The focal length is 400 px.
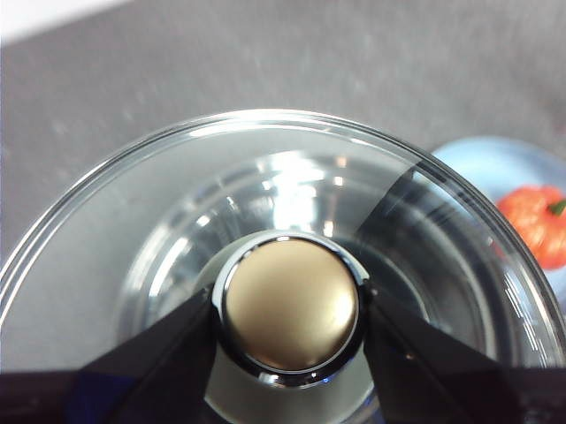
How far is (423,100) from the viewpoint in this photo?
20.38 inches

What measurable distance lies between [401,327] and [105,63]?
1.921ft

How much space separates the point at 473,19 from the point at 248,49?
337mm

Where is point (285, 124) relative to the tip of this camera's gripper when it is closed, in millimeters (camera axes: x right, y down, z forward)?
(-2, -70, 62)

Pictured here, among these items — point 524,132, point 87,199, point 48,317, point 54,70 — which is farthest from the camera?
point 54,70

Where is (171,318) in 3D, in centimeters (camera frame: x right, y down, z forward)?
(-3.0, 2.7, 10.2)

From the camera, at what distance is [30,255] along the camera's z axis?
0.162 m

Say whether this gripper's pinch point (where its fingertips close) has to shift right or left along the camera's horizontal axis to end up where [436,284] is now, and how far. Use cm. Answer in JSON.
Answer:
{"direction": "right", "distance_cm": 6.5}

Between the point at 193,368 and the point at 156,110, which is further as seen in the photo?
the point at 156,110

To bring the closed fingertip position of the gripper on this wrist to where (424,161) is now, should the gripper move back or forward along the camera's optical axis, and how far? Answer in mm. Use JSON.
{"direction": "forward", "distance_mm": 52}

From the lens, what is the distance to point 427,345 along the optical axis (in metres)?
0.087

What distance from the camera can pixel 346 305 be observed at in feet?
0.352

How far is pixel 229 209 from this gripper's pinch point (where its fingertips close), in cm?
7.5

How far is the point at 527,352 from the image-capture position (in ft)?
0.529

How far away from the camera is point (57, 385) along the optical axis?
55 millimetres

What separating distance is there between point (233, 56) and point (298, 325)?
1.721ft

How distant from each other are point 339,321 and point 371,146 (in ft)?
0.358

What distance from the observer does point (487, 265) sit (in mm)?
172

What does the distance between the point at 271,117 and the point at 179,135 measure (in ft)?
0.145

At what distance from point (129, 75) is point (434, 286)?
0.507 m

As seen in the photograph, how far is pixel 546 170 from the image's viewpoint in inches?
17.63

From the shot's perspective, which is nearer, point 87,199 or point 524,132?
point 87,199

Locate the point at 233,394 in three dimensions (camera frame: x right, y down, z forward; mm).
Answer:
(-16, 51, 114)

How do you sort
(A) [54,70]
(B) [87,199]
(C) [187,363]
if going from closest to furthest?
(C) [187,363] → (B) [87,199] → (A) [54,70]

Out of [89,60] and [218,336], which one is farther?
[89,60]

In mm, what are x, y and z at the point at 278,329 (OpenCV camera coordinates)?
(-3, 30, 104)

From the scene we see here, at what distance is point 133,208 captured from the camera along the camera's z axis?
0.629ft
